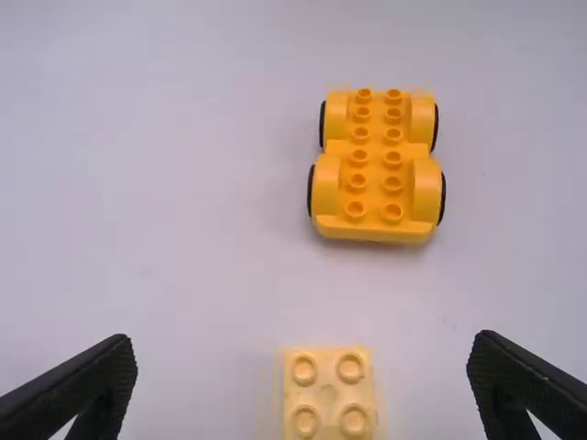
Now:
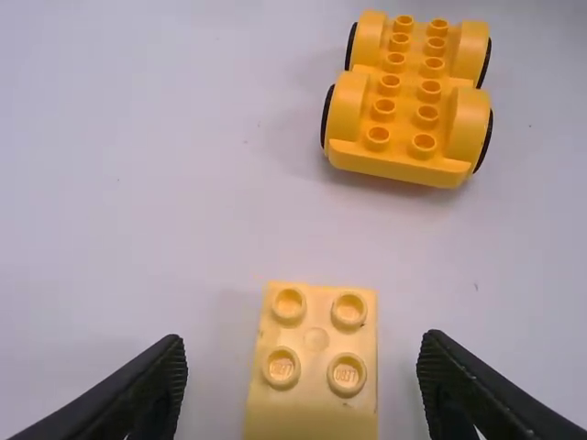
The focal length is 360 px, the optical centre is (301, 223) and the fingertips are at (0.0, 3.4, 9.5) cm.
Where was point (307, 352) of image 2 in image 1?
[322, 406]
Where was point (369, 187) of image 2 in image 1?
[352, 246]
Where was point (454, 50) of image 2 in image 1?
[409, 119]
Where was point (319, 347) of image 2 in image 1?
[331, 401]
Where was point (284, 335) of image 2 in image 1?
[303, 395]
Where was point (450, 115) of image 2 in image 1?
[411, 183]
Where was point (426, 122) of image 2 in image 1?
[392, 191]
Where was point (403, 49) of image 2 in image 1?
[366, 121]
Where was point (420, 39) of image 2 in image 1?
[379, 111]
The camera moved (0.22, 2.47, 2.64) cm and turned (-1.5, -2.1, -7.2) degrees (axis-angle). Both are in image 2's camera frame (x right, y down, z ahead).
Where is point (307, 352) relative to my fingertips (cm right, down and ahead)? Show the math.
Match in image 1: (322, 406)
Lens distortion: small
Corrected for the turn = (322, 406) rotated by (1.5, 2.1, 7.2) degrees = (313, 397)
Disparity in y = 397 - 352 = 45 px
Pixels from centre = 397 - 223 = 174 px
Depth = (focal length * move down - pixels from centre * move ahead) / disparity = (360 * 2.47 - 174 * 2.64) / 45 = (889.2 - 459.36) / 45 = 429.84 / 45 = 9.6 cm
Right of the camera = (x - centre x) * depth / focal length = (307 - 301) * 9.6 / 360 = 0.2 cm
Down from the camera = (y - centre y) * depth / focal length = (352 - 223) * 9.6 / 360 = 3.4 cm
Offset = (right, down, depth) - fingertips = (0.2, 3.4, 9.6) - (0.0, 3.4, 9.5) = (0.2, 0.0, 0.1) cm
If I closed now, would that point be between the fingertips? yes
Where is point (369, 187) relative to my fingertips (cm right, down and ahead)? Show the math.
Match in image 1: (352, 246)
Lens distortion: small
Corrected for the turn = (352, 246) rotated by (1.5, 2.1, 7.2) degrees = (363, 244)
Disparity in y = 244 - 187 = 57 px
Pixels from centre = 244 - 223 = 21 px
Depth = (focal length * move down - pixels from centre * move ahead) / disparity = (360 * 2.47 - 21 * 2.64) / 57 = (889.2 - 55.44) / 57 = 833.76 / 57 = 14.6 cm
Right of the camera = (x - centre x) * depth / focal length = (369 - 301) * 14.6 / 360 = 2.8 cm
Down from the camera = (y - centre y) * depth / focal length = (187 - 223) * 14.6 / 360 = -1.5 cm
Offset = (right, down, depth) - fingertips = (2.8, -1.5, 14.6) - (0.0, 3.4, 9.5) = (2.8, -4.9, 5.1) cm
If I closed now, would that point be between the fingertips? no
